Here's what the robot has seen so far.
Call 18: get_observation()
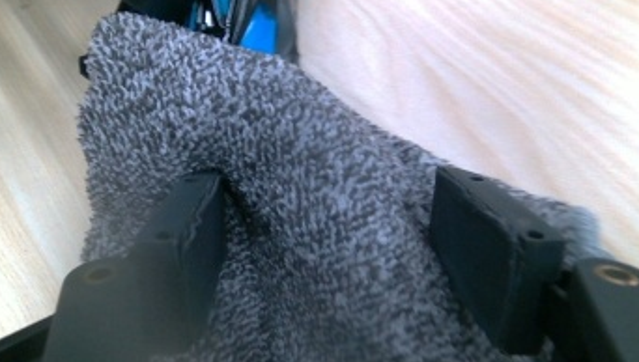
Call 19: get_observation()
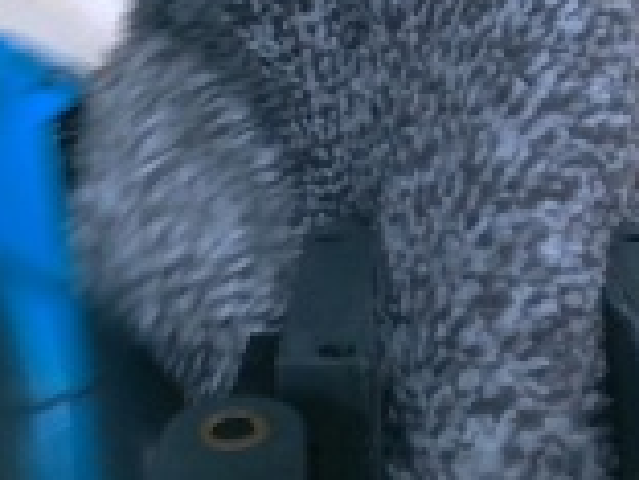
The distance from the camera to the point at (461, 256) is 7.1 centimetres.
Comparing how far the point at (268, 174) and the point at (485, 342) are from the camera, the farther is the point at (268, 174).
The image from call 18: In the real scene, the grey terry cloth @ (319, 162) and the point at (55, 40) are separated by 14.5 centimetres, point to point.
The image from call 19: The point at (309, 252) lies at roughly 8.2 centimetres from the camera.
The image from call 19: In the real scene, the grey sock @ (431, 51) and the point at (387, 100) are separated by 0.6 centimetres, point to point.
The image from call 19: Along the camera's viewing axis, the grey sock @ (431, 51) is 8.1 centimetres out.
